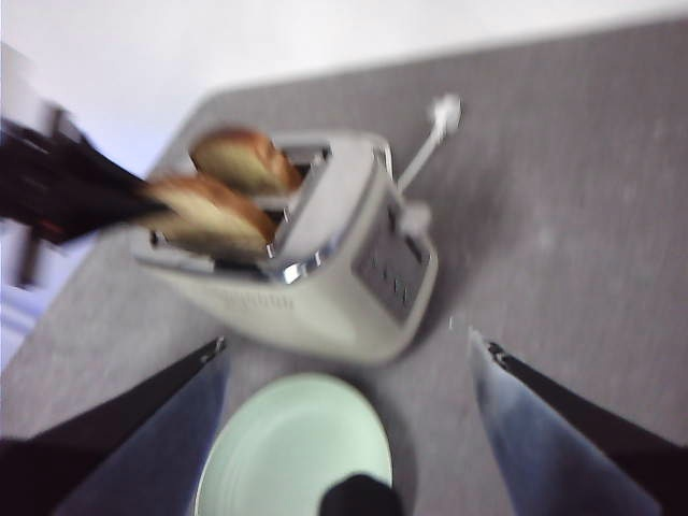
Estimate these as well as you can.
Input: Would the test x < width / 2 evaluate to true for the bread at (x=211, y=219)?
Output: yes
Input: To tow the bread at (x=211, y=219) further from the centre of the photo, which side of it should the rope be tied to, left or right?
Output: left
